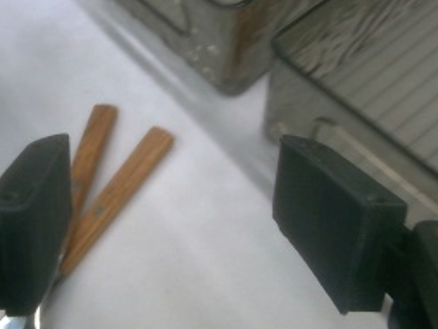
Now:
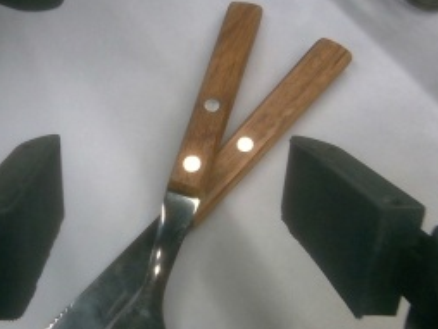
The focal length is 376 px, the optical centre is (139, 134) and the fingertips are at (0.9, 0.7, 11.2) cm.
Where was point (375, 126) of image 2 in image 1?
[193, 186]
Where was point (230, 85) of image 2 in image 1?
[86, 169]
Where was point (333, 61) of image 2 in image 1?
[158, 143]
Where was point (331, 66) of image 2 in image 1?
[157, 147]
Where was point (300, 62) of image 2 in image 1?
[138, 146]
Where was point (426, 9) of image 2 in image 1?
[230, 95]
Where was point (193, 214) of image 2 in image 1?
[57, 271]
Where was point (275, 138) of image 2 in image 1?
[119, 205]
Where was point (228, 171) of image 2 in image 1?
[85, 233]
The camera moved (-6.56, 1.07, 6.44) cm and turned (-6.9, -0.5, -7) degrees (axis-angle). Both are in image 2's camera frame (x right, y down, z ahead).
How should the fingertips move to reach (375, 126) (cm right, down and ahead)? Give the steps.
Same point in image 1: (193, 186)
Lens distortion: small
Corrected for the turn = (193, 186) rotated by (6.9, 0.5, 7) degrees = (192, 147)
Shift in x = 192 − 375 = -183 px
Pixels from centre = 192 − 139 = 53 px
Depth = (focal length × move right − pixels from centre × move ahead) ÷ shift = (376 × (-6.56) − 53 × 6.44) ÷ (-183) = (-2466.56 − 341.32) ÷ (-183) = -2807.88 ÷ (-183) = 15.3 cm
Right of the camera = (x − centre x) × depth ÷ focal length = (375 − 139) × 15.3 ÷ 376 = 9.6 cm
Down from the camera = (y − centre y) × depth ÷ focal length = (126 − 134) × 15.3 ÷ 376 = -0.3 cm
Offset = (right, down, depth) − fingertips = (9.6, -0.3, 15.3) − (0.9, 0.7, 11.2) = (8.7, -1.0, 4.1) cm
Between the fingers? no
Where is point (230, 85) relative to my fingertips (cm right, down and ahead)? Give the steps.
Same point in image 1: (86, 169)
Lens distortion: small
Corrected for the turn = (86, 169) rotated by (6.9, 0.5, 7) degrees = (88, 117)
Shift in x = 88 − 230 = -142 px
Pixels from centre = 88 − 139 = -51 px
Depth = (focal length × move right − pixels from centre × move ahead) ÷ shift = (376 × (-6.56) − (-51) × 6.44) ÷ (-142) = (-2466.56 − (-328.44)) ÷ (-142) = -2138.12 ÷ (-142) = 15.1 cm
Right of the camera = (x − centre x) × depth ÷ focal length = (230 − 139) × 15.1 ÷ 376 = 3.7 cm
Down from the camera = (y − centre y) × depth ÷ focal length = (85 − 134) × 15.1 ÷ 376 = -2.0 cm
Offset = (right, down, depth) − fingertips = (3.7, -2.0, 15.1) − (0.9, 0.7, 11.2) = (2.8, -2.7, 3.9) cm
Between the fingers? no
